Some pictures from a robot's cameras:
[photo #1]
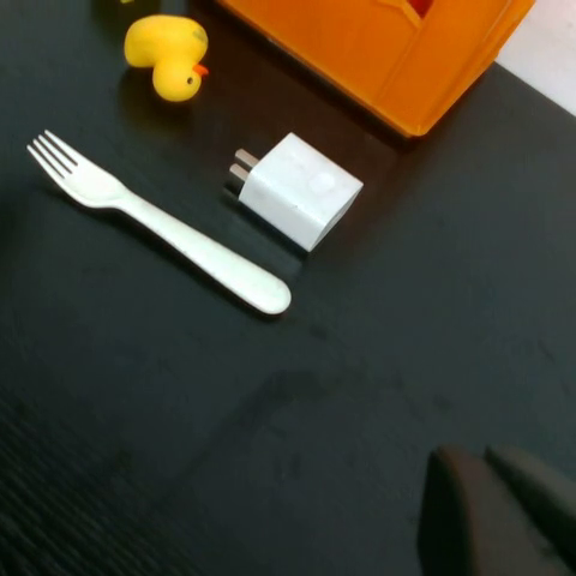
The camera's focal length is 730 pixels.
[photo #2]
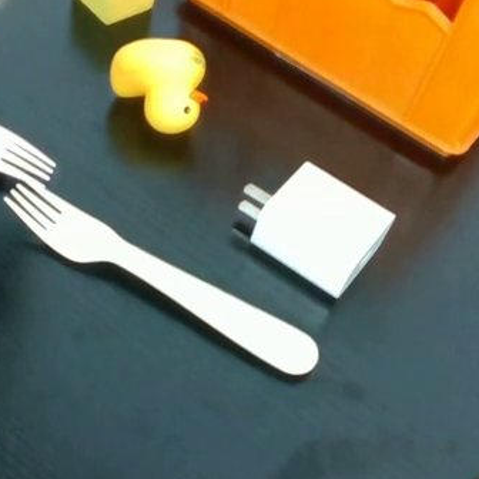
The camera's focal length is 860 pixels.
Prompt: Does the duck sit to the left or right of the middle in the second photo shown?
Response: Left

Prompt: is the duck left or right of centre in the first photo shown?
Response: Left

